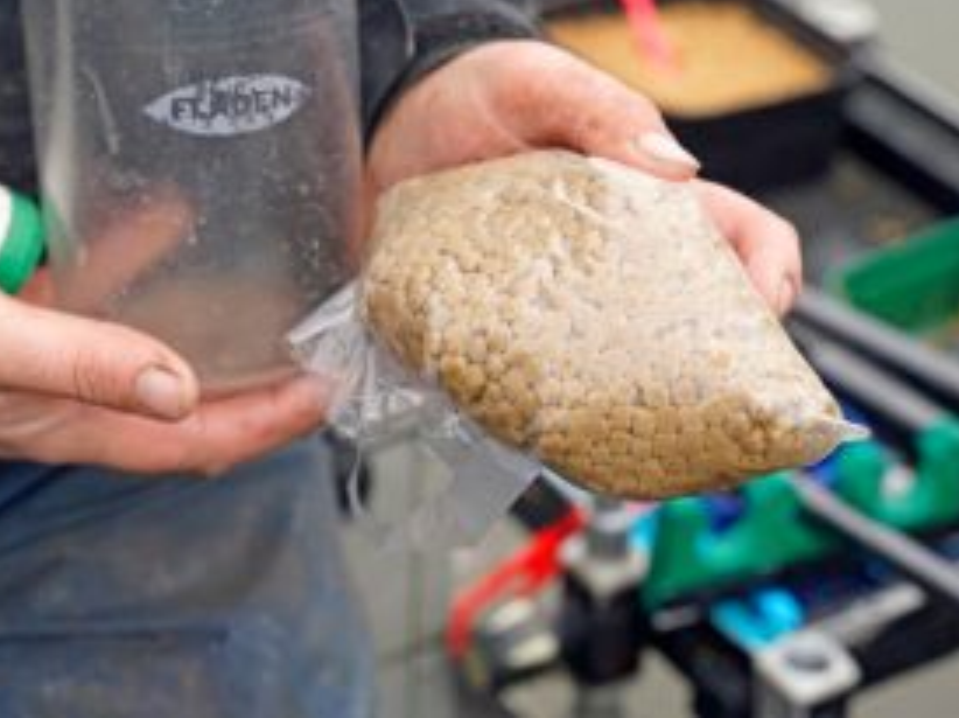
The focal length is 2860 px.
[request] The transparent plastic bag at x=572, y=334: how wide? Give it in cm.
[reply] ~9.7 cm
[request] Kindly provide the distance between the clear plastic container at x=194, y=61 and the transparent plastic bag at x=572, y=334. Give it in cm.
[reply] ~14.1 cm
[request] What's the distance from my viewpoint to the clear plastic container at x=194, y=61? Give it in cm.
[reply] ~83.3 cm
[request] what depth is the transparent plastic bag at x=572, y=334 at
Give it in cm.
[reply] ~77.9 cm
